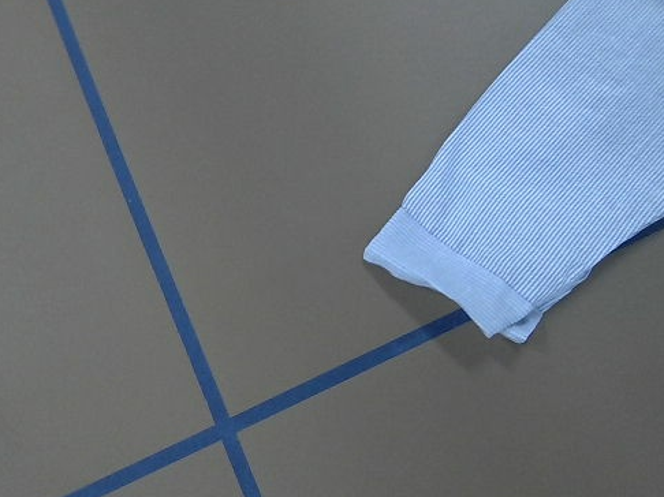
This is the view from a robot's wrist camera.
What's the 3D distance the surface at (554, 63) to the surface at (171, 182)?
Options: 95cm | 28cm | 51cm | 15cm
28cm
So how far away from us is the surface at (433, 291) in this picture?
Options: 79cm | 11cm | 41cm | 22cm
41cm
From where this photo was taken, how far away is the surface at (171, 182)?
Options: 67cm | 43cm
43cm
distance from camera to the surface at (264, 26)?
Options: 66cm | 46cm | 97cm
46cm
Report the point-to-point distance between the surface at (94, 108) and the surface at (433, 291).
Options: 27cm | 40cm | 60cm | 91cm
27cm
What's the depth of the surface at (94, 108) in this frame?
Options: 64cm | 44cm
44cm
